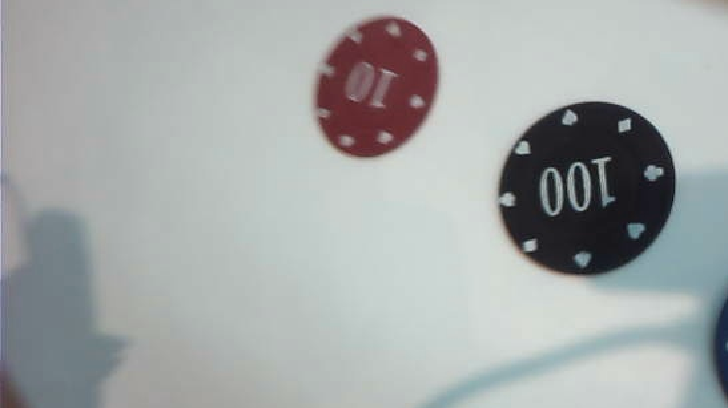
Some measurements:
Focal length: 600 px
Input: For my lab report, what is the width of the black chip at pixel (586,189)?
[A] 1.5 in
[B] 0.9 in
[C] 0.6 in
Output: A
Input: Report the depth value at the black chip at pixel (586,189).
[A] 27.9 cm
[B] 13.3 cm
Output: B
